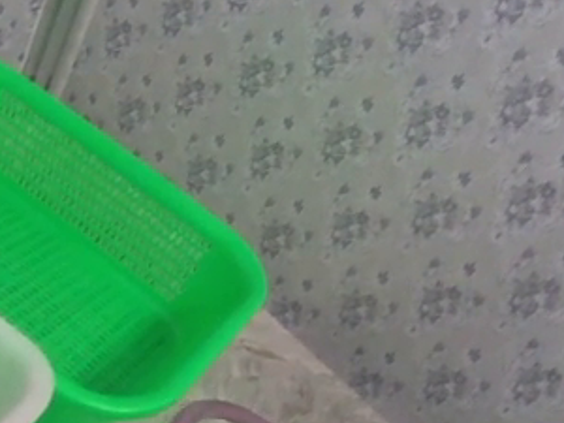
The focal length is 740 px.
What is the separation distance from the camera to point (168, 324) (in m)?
0.64

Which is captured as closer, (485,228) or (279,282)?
(485,228)

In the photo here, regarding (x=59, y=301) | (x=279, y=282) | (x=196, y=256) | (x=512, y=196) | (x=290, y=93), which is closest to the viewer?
(x=59, y=301)

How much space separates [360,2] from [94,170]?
0.29m

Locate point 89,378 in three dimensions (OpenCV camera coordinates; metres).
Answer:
(-0.150, 0.130, 0.553)

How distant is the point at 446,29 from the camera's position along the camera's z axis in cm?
69.3

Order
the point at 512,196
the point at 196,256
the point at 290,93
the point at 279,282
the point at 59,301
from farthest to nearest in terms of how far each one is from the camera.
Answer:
the point at 279,282 > the point at 290,93 > the point at 512,196 > the point at 196,256 > the point at 59,301

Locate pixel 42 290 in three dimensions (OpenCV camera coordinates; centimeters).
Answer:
(-20.2, 6.6, 60.0)

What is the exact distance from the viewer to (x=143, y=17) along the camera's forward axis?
83.7 cm

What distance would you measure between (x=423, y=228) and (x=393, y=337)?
120 mm

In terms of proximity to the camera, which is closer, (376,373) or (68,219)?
(68,219)

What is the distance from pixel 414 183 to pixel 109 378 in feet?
1.14

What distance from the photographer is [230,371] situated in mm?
652

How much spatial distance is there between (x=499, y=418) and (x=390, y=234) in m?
0.21

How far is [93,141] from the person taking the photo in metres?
0.65

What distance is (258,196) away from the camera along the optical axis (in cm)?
81.7

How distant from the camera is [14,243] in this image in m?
0.63

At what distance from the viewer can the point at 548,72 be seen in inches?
26.06

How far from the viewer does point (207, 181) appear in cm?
84.4

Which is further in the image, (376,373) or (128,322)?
(376,373)

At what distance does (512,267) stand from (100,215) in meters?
0.38

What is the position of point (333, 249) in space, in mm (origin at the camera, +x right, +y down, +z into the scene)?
(52, 41, 787)

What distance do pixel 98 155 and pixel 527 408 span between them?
0.47m
